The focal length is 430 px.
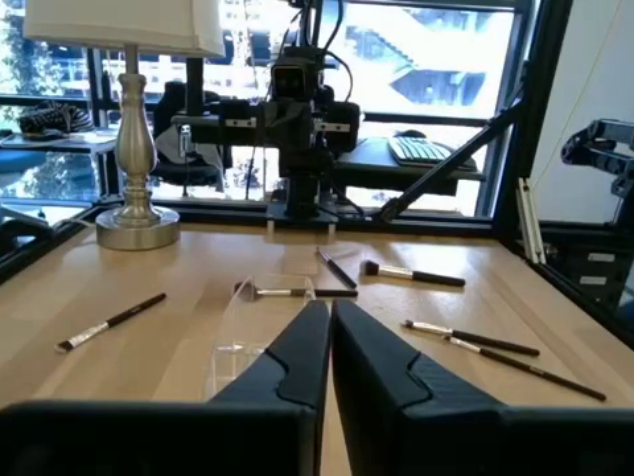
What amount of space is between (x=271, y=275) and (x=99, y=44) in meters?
0.367

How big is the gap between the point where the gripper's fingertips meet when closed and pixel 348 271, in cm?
51.8

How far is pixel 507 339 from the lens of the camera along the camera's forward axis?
49.2cm

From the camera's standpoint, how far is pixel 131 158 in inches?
24.33

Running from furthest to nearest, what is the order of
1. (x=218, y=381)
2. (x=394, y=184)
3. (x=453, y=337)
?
(x=394, y=184)
(x=453, y=337)
(x=218, y=381)

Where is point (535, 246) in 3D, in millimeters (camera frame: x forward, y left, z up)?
(741, -366, -15)

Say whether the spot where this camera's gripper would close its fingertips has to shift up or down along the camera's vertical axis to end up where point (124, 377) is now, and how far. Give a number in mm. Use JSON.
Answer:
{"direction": "down", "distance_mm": 104}

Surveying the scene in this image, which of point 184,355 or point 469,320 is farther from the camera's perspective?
point 469,320

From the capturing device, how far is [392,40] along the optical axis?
3.288 metres

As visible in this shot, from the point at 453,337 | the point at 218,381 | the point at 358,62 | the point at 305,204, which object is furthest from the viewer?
the point at 358,62

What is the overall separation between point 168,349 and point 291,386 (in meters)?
0.392

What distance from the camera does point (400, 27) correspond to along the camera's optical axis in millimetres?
3260

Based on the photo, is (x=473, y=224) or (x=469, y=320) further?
(x=473, y=224)

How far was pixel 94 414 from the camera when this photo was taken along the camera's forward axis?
33mm

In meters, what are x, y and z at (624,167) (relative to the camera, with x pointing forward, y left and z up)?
(0.724, -0.498, 0.115)

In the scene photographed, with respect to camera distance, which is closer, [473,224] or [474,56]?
[473,224]

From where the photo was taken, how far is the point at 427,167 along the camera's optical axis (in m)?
1.097

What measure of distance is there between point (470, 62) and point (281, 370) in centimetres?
378.4

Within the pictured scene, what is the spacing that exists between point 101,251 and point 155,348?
275 millimetres

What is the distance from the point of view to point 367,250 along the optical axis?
716mm

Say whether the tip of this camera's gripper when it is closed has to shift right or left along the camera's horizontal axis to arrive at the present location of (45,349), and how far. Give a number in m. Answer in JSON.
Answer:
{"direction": "left", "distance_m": 0.265}

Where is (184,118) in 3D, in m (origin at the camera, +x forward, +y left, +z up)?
(1.136, 0.359, 0.322)

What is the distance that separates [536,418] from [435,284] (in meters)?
0.601

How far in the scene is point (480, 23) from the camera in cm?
330.4

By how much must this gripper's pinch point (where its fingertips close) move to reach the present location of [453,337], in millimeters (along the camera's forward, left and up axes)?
(371, -147, -90)

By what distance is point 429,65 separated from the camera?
336.6 centimetres

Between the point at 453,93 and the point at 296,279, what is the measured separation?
3293mm
